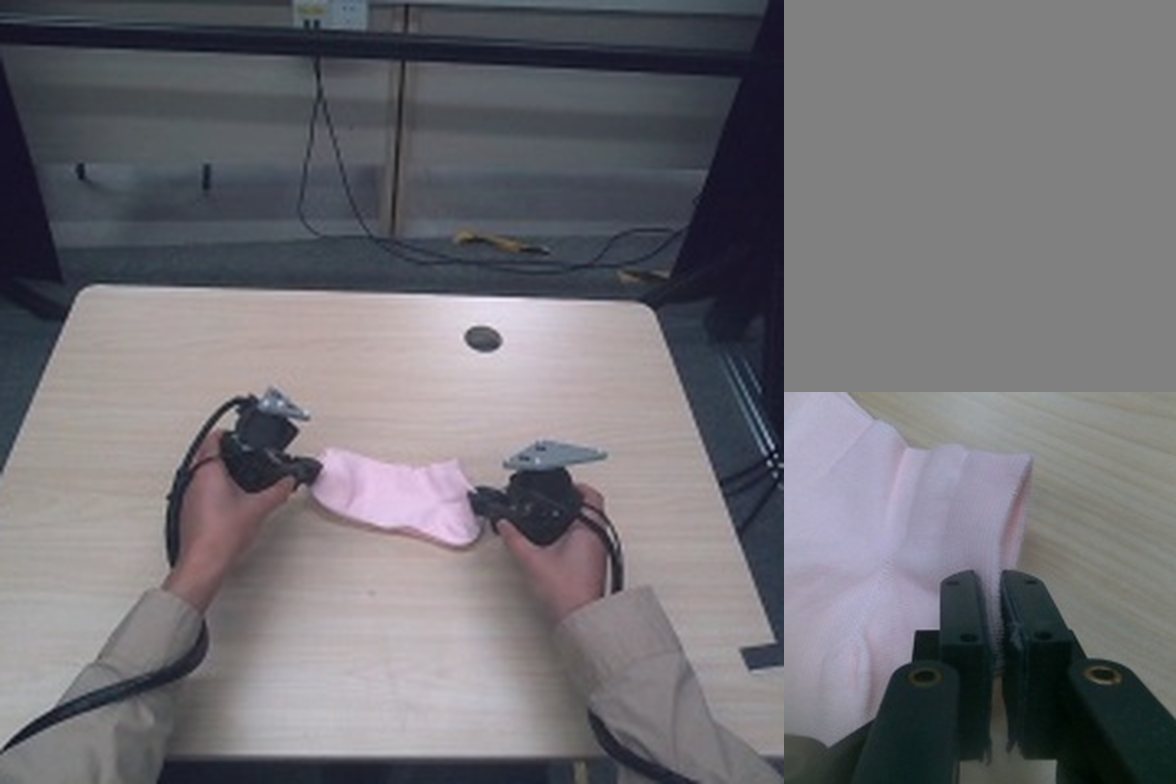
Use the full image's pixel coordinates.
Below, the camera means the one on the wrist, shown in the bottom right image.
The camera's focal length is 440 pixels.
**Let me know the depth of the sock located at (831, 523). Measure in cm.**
13.3 centimetres

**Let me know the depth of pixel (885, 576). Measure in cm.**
11.4 centimetres

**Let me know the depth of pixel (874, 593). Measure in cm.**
11.0 centimetres

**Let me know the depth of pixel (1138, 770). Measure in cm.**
5.1 centimetres

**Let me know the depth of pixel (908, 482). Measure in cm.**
14.4 centimetres

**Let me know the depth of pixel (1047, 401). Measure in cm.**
18.5 centimetres

